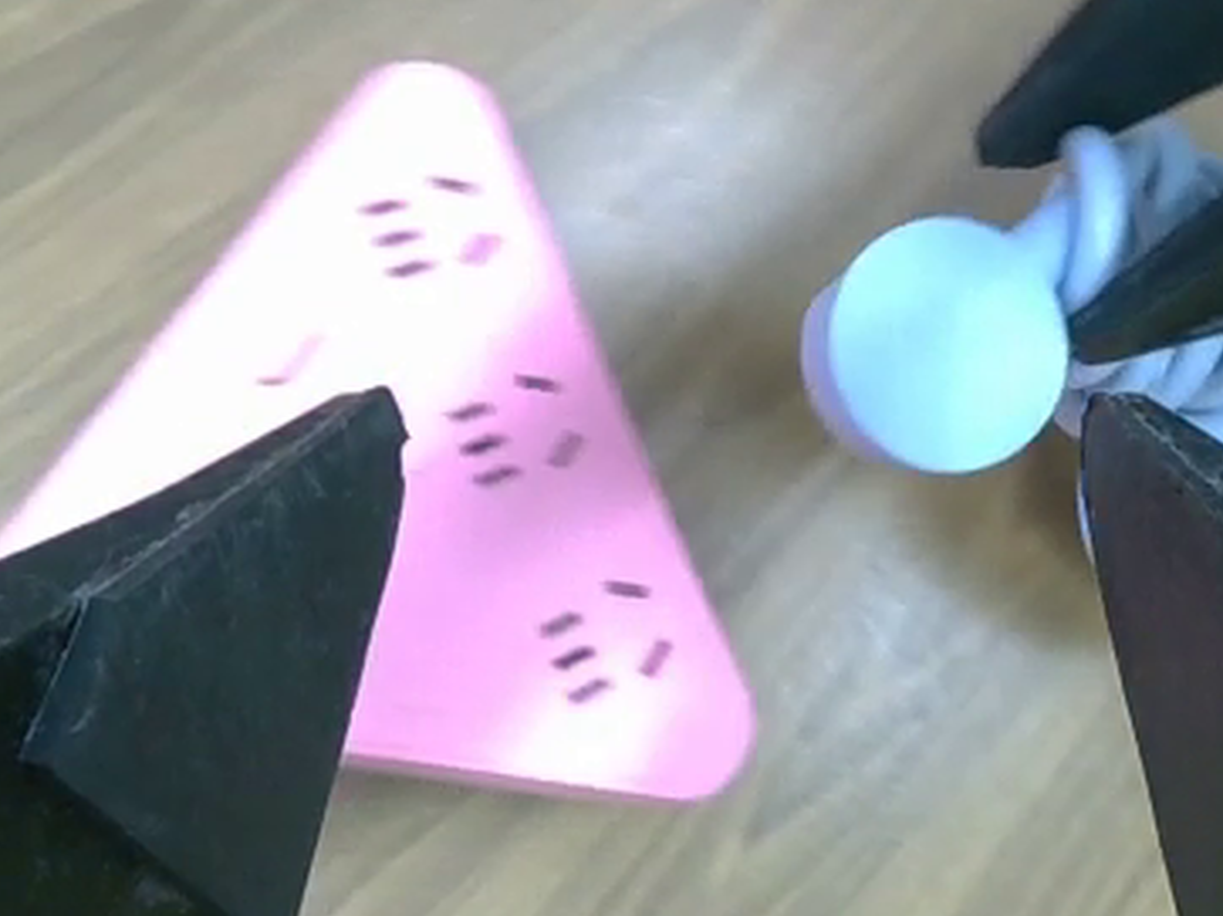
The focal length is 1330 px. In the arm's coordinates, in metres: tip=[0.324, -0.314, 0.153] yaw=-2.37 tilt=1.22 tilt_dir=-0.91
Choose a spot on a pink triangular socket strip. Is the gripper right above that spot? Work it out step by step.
Pink triangular socket strip: pixel (548, 643)
Spot straight below the gripper: (595, 529)
Error right in the picture ≈ -0.007 m
Error up in the picture ≈ -0.021 m
Picture right, in the arm's axes = (cos(yaw), sin(yaw)) = (cos(-2.37), sin(-2.37)) = (-0.717, -0.697)
Picture up, in the arm's axes = (-sin(yaw), cos(yaw)) = (0.697, -0.717)
Move = error right × picture right + error up × picture up = -0.007 × (-0.717, -0.697) + (-0.021) × (0.697, -0.717) = (-0.010, 0.020) m
Target = tip + move = (0.324, -0.314) + (-0.010, 0.020) = (0.314, -0.294) m
Length of the move = √((-0.010)² + 0.020²) = 0.022 m
Lined up (within 0.02 m)? 0.022 ≥ 0.02, so no
